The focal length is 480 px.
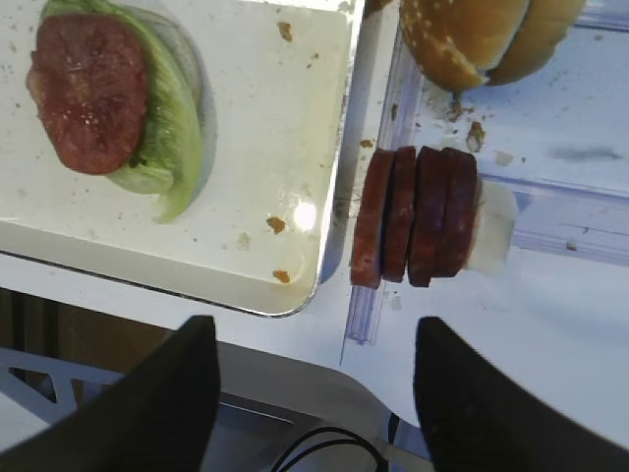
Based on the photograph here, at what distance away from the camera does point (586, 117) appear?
233mm

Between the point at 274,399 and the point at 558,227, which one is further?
the point at 274,399

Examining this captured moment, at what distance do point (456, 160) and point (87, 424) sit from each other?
174 mm

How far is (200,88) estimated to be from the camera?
26.5 cm

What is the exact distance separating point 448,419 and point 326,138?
7.56 inches

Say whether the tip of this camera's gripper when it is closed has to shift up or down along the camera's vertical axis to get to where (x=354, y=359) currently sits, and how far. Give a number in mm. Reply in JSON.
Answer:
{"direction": "down", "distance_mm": 51}

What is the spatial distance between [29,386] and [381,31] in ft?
1.549

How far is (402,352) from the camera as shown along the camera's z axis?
11.11 inches

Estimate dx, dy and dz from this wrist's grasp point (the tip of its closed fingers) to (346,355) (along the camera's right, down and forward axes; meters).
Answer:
(0.018, 0.048, 0.172)

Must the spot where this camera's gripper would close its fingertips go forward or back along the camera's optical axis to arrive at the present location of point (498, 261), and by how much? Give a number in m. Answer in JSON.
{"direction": "forward", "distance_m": 0.080}

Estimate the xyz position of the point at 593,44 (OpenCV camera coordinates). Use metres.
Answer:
(0.128, -0.082, 0.225)

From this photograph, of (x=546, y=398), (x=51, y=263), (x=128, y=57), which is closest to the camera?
(x=128, y=57)

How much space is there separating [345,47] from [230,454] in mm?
453

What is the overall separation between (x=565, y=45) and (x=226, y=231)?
0.202 m

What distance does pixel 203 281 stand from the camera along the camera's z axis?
0.286 m

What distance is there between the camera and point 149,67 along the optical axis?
0.818 ft

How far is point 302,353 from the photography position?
0.979 feet

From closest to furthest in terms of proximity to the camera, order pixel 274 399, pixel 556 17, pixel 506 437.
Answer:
pixel 506 437, pixel 556 17, pixel 274 399

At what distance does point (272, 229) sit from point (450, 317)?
0.370 feet

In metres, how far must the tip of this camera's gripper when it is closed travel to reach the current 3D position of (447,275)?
0.115

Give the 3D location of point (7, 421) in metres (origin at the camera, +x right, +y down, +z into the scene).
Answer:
(-0.304, 0.196, 0.472)

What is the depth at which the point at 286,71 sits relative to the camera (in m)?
0.258

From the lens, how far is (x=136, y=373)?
0.089m

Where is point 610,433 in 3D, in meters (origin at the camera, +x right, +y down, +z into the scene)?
(0.161, 0.116, 0.265)

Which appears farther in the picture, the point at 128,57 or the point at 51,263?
the point at 51,263

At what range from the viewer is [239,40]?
0.260 m

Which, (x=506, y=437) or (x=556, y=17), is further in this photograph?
(x=556, y=17)
